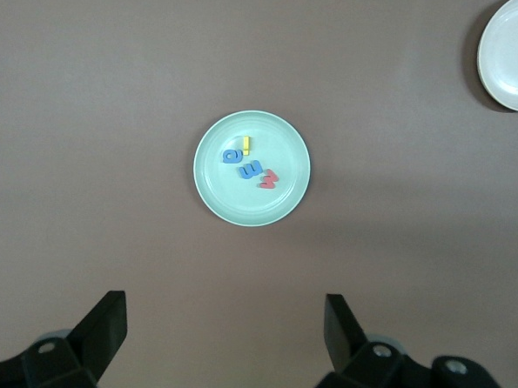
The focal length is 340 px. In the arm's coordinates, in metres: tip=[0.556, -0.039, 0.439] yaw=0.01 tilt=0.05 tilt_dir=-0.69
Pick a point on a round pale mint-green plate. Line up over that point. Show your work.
Round pale mint-green plate: pixel (236, 198)
Going straight down, the gripper lands at: (232, 188)
Gap right in the picture ≈ 0.006 m
Gap up in the picture ≈ -0.019 m
Picture right, in the arm's axes = (cos(yaw), sin(yaw)) = (cos(0.01), sin(0.01)) = (1.000, 0.010)
Picture up, in the arm's axes = (-sin(yaw), cos(yaw)) = (-0.010, 1.000)
Move = gap right * picture right + gap up * picture up = 0.006 * (1.000, 0.010) + (-0.019) * (-0.010, 1.000) = (0.006, -0.019) m
Goal = tip + move = (0.556, -0.039) + (0.006, -0.019) = (0.562, -0.058) m
Length of the move = sqrt(0.006^2 + (-0.019)^2) = 0.01992 m
Lined up before the move (within 0.02 m)? 0.01992 < 0.02, so yes
